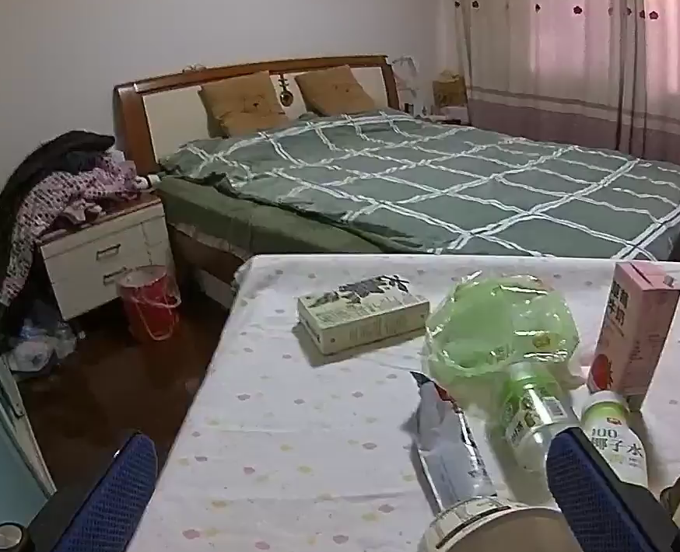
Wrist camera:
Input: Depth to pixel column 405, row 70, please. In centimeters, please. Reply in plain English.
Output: The estimated depth of pixel column 405, row 70 from the camera is 332.5 centimeters.
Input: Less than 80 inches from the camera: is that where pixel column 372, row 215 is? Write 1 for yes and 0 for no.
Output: 1
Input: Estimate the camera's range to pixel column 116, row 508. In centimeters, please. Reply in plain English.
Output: The camera is separated from pixel column 116, row 508 by 8.1 centimeters.
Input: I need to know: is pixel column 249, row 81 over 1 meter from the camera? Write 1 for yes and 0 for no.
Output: 1
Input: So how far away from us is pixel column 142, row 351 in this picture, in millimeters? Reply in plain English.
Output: Pixel column 142, row 351 appears at a camera distance of 1815 millimeters.
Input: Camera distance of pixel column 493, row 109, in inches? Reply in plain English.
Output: In this image, the depth of pixel column 493, row 109 is roughly 132.3 inches.
